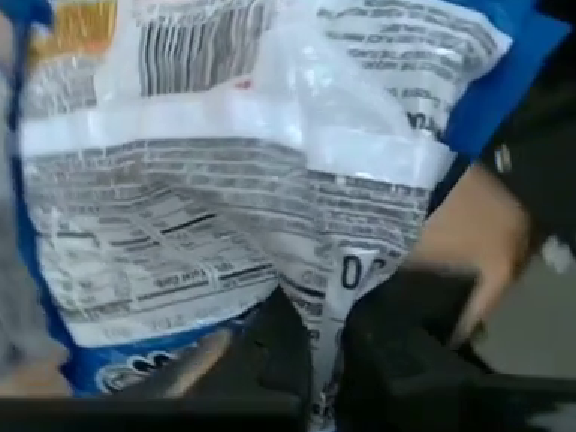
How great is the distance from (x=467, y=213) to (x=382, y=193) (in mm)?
233

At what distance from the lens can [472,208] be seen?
297mm

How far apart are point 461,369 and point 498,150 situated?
0.803ft

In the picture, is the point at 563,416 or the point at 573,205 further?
the point at 573,205

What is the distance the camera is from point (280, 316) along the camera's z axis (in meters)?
0.079

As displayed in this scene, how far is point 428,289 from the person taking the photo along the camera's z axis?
31.5 centimetres

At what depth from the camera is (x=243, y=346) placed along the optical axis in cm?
6.9

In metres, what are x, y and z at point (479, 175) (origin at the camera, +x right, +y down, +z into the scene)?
(0.112, -0.024, 0.289)

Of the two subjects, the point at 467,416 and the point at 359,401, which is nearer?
the point at 467,416

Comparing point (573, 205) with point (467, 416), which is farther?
point (573, 205)

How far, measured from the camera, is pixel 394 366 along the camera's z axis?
0.065 metres

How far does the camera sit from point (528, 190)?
0.302 meters

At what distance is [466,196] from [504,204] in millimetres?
33

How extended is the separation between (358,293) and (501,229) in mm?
261

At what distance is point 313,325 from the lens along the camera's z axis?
0.081m

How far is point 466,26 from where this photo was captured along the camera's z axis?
0.090 meters

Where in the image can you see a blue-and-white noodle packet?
(237, 168)

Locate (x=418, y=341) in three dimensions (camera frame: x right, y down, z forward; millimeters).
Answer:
(19, 18, 71)
